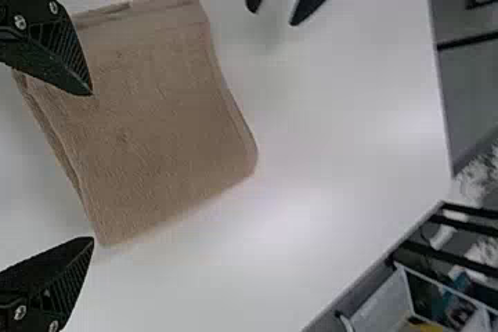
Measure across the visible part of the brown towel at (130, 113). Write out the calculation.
Real size: about 17.4 cm
Endpoints: (56, 152), (218, 68)
Size in the image = sqrt((218 - 56)^2 + (152 - 68)^2) = 182 px
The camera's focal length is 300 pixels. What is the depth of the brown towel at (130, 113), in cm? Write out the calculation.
Depth = focal length * real size / size in the image = 300 * 17.4 / 182 = 28.7 cm
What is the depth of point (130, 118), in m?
0.268
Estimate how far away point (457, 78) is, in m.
2.166
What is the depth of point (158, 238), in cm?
32.4
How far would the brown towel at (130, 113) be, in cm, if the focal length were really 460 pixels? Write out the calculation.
Depth = focal length * real size / size in the image = 460 * 17.4 / 182 = 44.0 cm
